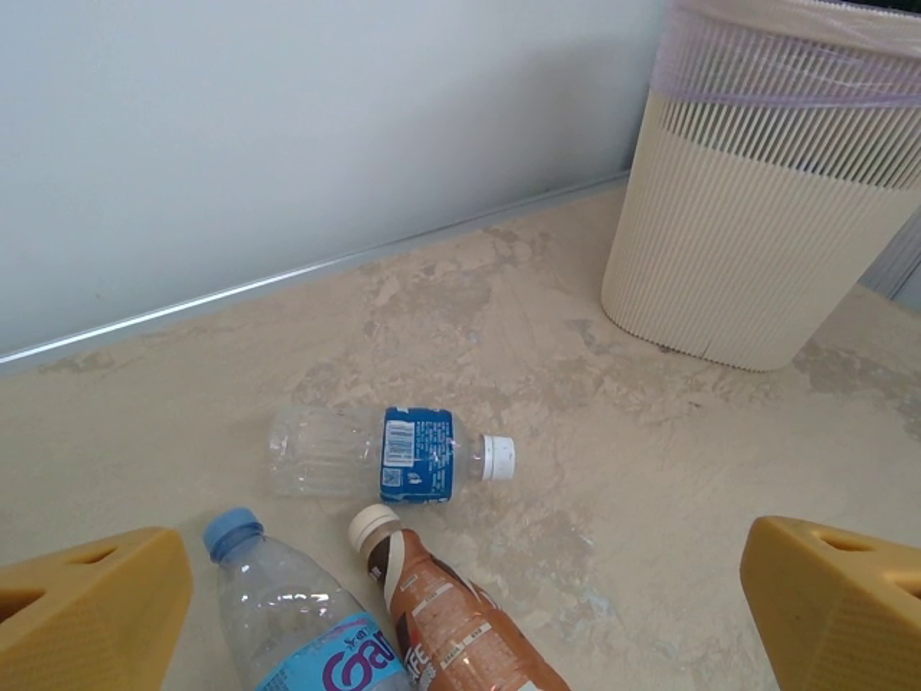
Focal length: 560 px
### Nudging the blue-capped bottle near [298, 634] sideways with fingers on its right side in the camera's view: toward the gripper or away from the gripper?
away from the gripper

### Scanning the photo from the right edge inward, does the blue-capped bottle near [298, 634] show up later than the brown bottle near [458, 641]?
yes

